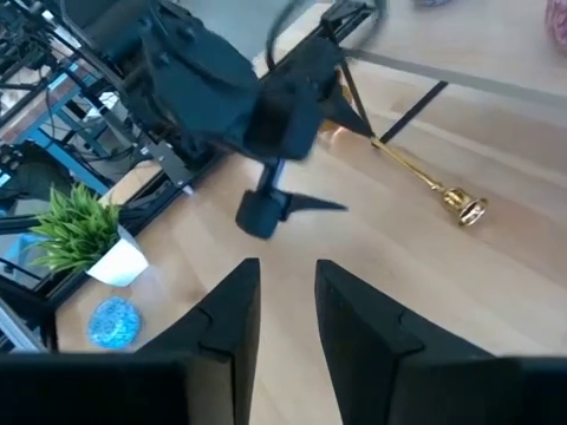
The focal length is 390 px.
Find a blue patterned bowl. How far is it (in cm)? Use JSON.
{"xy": [113, 322], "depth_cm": 47.0}
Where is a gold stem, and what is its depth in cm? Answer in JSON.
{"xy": [435, 184], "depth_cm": 39.6}
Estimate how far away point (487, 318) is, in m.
0.303
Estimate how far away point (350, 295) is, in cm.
8.2
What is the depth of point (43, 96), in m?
1.584
